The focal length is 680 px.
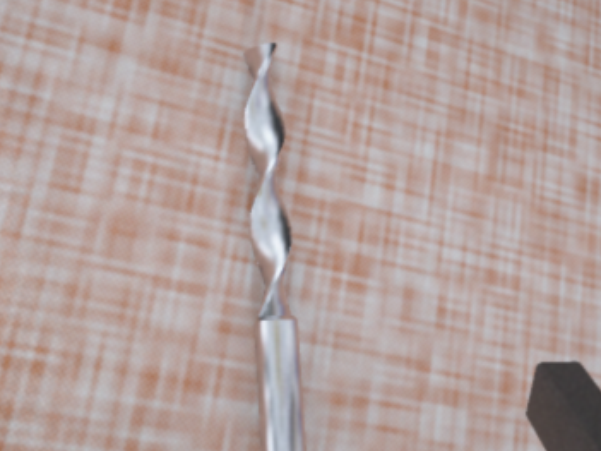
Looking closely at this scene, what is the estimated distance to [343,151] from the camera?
5.39 inches

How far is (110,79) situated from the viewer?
122mm

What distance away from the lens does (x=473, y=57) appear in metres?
0.15

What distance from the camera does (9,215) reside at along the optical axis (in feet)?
0.37

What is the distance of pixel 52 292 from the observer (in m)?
0.11

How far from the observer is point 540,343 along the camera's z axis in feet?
0.48

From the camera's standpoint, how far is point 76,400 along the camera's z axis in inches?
4.36

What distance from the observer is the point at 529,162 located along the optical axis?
153mm
